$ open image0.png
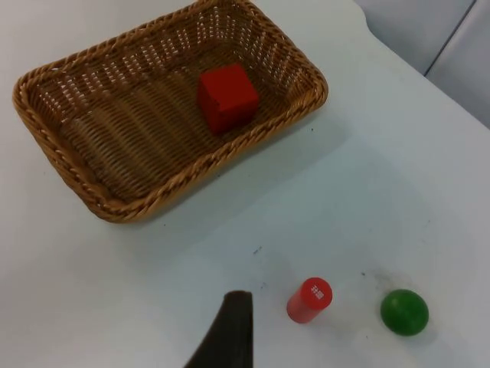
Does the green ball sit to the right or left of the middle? right
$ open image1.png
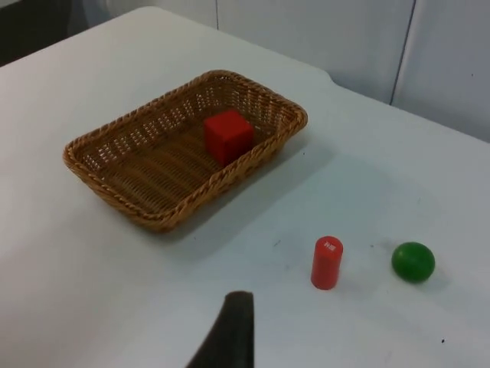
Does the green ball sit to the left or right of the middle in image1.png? right
